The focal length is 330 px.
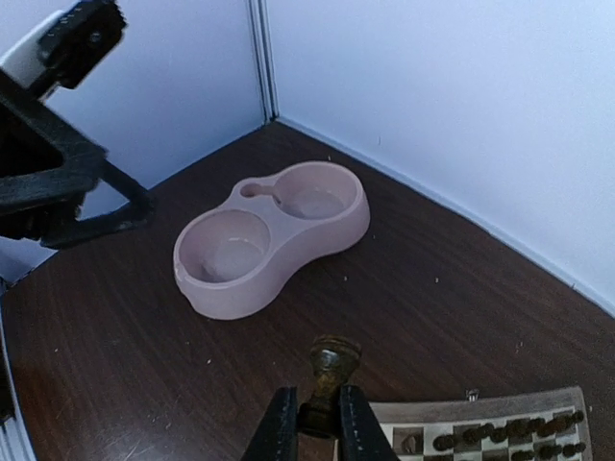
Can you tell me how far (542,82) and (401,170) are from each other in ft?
1.004

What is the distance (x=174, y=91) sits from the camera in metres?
0.570

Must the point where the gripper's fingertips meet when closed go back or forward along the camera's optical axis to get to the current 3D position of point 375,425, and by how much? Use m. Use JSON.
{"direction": "back", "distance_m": 0.024}

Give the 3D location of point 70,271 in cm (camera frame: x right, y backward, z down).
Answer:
(-40.5, -44.0, 7.2)

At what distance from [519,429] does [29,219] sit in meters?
0.439

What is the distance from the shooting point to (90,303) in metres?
0.398

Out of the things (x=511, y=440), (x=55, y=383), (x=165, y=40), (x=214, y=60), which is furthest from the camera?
(x=214, y=60)

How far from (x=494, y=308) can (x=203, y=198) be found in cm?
48.6

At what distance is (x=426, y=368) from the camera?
33.0 cm

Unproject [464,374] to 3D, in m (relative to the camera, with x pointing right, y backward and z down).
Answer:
(0.174, -0.320, 0.167)

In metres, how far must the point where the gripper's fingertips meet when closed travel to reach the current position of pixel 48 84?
0.199

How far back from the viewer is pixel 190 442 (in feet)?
0.918

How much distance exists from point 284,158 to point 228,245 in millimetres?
226

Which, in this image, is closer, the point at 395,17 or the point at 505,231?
the point at 395,17

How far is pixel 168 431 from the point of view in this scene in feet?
0.938

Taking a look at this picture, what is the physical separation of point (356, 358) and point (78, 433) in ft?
1.322

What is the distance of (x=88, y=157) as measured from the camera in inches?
3.66

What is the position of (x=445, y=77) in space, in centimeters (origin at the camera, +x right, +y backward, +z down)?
(19.3, -41.3, -21.9)

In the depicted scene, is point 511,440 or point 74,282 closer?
point 511,440

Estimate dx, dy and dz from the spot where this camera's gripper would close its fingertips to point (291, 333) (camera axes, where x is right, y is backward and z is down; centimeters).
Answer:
(-2.6, -27.9, 7.0)

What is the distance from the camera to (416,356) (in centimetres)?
34.1

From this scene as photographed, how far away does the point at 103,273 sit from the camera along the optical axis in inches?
17.18

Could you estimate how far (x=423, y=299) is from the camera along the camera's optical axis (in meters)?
0.392

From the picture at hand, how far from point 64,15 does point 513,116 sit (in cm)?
48.1

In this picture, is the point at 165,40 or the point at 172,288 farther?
the point at 165,40

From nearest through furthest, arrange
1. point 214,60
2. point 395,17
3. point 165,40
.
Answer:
1. point 395,17
2. point 165,40
3. point 214,60

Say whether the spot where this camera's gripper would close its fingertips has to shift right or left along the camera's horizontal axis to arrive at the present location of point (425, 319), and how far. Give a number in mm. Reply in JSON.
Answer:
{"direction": "right", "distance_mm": 136}
